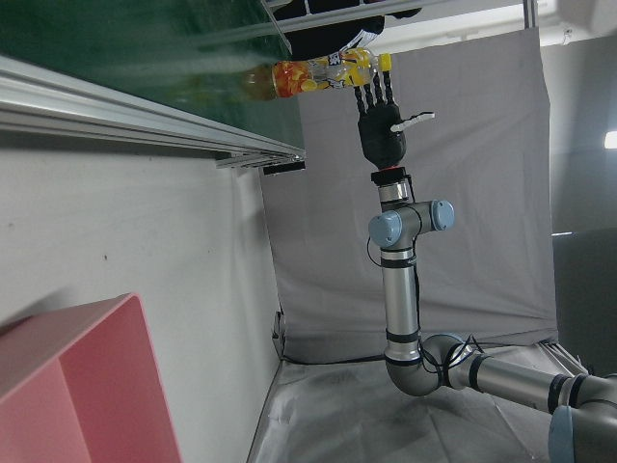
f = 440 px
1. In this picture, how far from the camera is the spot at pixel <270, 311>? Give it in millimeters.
1425
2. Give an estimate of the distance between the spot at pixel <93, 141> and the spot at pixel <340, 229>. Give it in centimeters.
100.9
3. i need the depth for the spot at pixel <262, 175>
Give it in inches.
59.3
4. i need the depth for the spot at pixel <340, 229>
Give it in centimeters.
150.1
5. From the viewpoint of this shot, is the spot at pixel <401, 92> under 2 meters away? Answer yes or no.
Yes.
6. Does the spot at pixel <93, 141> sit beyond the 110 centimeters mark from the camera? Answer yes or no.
No.
